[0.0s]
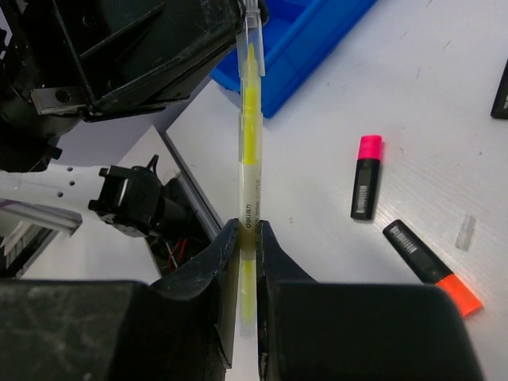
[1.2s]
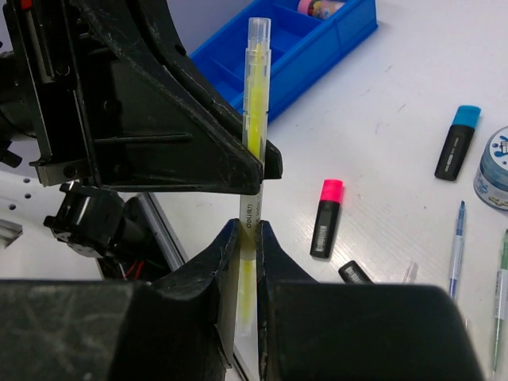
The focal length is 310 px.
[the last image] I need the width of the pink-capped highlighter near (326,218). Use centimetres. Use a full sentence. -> To fit around the pink-capped highlighter near (326,218), the fingers should spread 2.8 cm.
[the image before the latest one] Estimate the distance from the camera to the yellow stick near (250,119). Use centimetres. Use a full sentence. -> In camera coordinates, the yellow stick near (250,119) has a depth of 12.5 cm.
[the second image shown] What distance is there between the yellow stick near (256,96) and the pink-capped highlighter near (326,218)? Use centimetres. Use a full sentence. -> Between the yellow stick near (256,96) and the pink-capped highlighter near (326,218), the distance is 29.1 cm.
